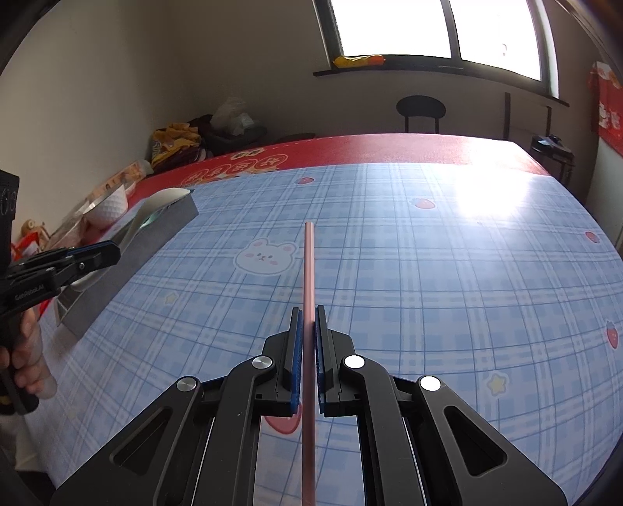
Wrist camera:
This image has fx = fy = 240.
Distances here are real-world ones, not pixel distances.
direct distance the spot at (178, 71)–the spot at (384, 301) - 160.2 cm
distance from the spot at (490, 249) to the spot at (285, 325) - 19.6 cm
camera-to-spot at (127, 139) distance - 77.6 cm
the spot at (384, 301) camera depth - 16.8 cm
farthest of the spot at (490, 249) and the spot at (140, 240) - The spot at (140, 240)
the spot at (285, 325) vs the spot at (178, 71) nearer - The spot at (285, 325)
